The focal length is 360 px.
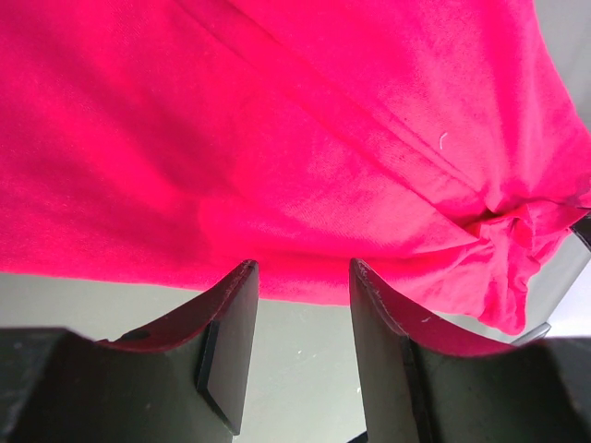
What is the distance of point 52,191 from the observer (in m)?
0.118

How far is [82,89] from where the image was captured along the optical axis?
0.111 meters

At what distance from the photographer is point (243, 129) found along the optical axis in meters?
0.148

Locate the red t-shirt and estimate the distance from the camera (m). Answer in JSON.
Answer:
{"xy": [277, 138], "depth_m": 0.160}

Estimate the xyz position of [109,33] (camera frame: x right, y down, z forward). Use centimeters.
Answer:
(-5.8, -5.7, 10.8)

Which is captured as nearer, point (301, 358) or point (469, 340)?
point (469, 340)

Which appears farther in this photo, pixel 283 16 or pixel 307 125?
pixel 307 125

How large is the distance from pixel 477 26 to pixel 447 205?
0.124 metres

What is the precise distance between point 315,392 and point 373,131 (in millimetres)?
245

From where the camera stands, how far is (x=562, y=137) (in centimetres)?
30.9

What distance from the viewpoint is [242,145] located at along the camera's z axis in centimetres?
15.2

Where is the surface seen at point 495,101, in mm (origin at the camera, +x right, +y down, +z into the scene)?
(123, -76, 225)

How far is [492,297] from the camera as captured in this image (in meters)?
0.393

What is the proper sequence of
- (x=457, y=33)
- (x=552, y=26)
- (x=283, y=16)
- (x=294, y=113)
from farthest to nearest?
(x=552, y=26), (x=457, y=33), (x=294, y=113), (x=283, y=16)

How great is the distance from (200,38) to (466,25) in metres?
0.137

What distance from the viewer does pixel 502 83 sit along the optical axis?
21.7cm

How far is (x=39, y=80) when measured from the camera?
104 mm

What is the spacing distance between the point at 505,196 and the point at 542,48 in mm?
123
